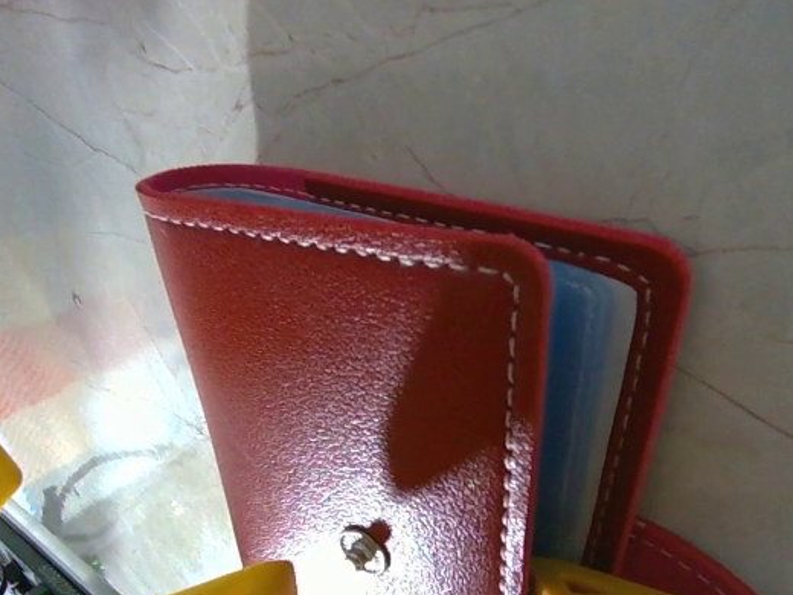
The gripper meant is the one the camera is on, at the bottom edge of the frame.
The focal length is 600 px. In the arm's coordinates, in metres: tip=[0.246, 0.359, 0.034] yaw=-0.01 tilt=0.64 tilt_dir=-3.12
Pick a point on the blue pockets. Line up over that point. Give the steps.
Blue pockets: pixel (586, 411)
Spot straight below the gripper: (405, 592)
Gap right in the picture ≈ 0.021 m
Gap up in the picture ≈ 0.036 m
Picture right, in the arm's axes = (cos(yaw), sin(yaw)) = (cos(-0.01), sin(-0.01)) = (1.000, -0.010)
Picture up, in the arm's axes = (-sin(yaw), cos(yaw)) = (0.010, 1.000)
Move = gap right * picture right + gap up * picture up = 0.021 * (1.000, -0.010) + 0.036 * (0.010, 1.000) = (0.021, 0.036) m
Target = tip + move = (0.246, 0.359) + (0.021, 0.036) = (0.267, 0.395) m
Distance to move = sqrt(0.021^2 + 0.036^2) = 0.042 m
Lined up before moving (within 0.02 m)? 0.042 >= 0.02, so no
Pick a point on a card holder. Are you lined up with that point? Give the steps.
Card holder: pixel (357, 411)
Spot straight below the gripper: (405, 592)
Gap right in the picture ≈ -0.006 m
Gap up in the picture ≈ 0.031 m
Picture right, in the arm's axes = (cos(yaw), sin(yaw)) = (cos(-0.01), sin(-0.01)) = (1.000, -0.010)
Picture up, in the arm's axes = (-sin(yaw), cos(yaw)) = (0.010, 1.000)
Move = gap right * picture right + gap up * picture up = -0.006 * (1.000, -0.010) + 0.031 * (0.010, 1.000) = (-0.006, 0.031) m
Target = tip + move = (0.246, 0.359) + (-0.006, 0.031) = (0.240, 0.390) m
Distance to move = sqrt((-0.006)^2 + 0.031^2) = 0.032 m
Lined up (within 0.02 m)? 0.032 >= 0.02, so no
